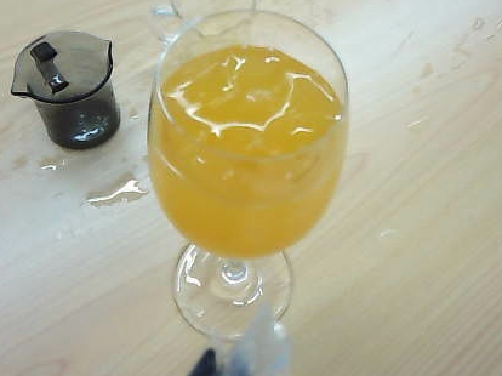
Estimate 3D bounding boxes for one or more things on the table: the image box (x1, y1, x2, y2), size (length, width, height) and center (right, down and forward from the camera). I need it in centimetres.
- clear glass cup: [148, 10, 348, 338]; [7.1, 7.0, 19.7]; [-0.6, 1.4, 26.7] cm
- black glass cup: [11, 32, 120, 149]; [6.1, 5.9, 6.1]; [-12.2, -6.5, 37.9] cm

